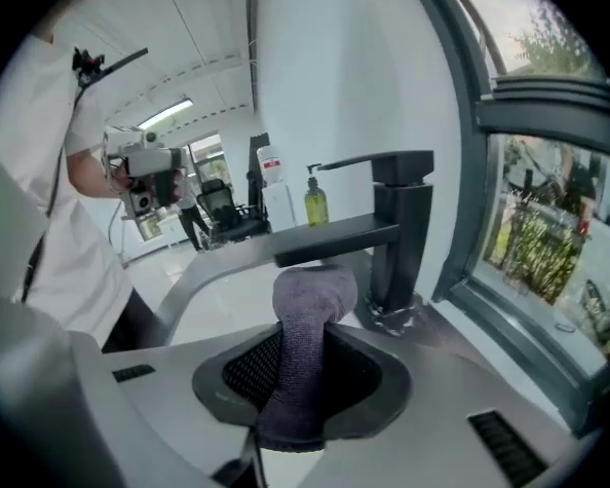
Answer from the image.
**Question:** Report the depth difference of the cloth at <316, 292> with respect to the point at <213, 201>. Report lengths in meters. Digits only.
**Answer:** -1.782

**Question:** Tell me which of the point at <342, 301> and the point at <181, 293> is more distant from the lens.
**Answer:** point at <181, 293>

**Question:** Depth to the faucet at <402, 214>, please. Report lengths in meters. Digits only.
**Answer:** 0.115

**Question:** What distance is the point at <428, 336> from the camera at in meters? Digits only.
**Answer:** 0.132

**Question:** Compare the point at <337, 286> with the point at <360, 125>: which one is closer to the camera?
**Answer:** point at <337, 286>

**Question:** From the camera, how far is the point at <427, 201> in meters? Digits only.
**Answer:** 0.110

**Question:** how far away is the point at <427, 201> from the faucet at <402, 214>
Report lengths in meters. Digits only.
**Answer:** 0.027

